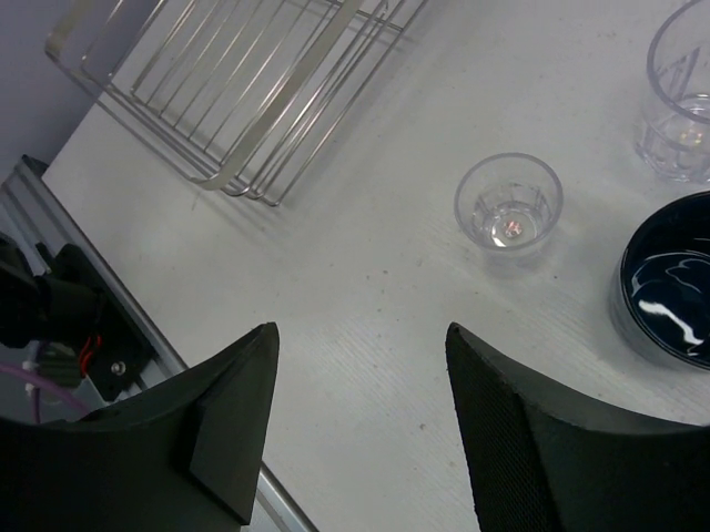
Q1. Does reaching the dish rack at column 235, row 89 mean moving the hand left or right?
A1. Left

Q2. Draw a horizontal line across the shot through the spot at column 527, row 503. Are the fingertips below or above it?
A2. Above

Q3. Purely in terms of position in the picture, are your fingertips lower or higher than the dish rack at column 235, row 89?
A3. Lower

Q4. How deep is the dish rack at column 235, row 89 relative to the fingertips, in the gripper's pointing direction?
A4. 37.4 cm

